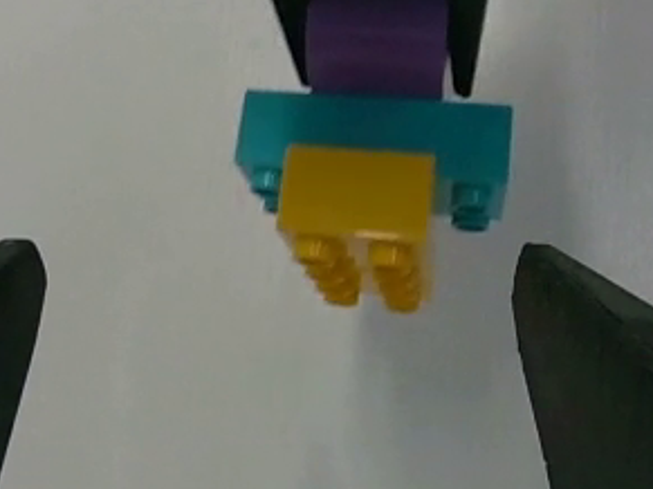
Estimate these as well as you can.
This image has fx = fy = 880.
Question: depth from camera for the spot at (384, 95)
Answer: 205 mm.

Question: What's the straight distance from the spot at (384, 95) over to the spot at (539, 339)?
Answer: 86 mm.

Question: Calculate the distance from the spot at (638, 54) to the spot at (490, 344).
Answer: 139 mm.

Question: Tell me the distance from the camera to the spot at (539, 339).
Answer: 138 mm.

Question: Can you tell how far the spot at (467, 335) is from the camera?
Answer: 364 mm.

Question: How far does the spot at (638, 54) lie from the point of view of this shot?
Answer: 371 mm.

Question: How far into the scene is the spot at (160, 268), counting from the camera?
Answer: 393 mm.

Question: Give me the range from the camera to the spot at (149, 274).
Answer: 393 mm.

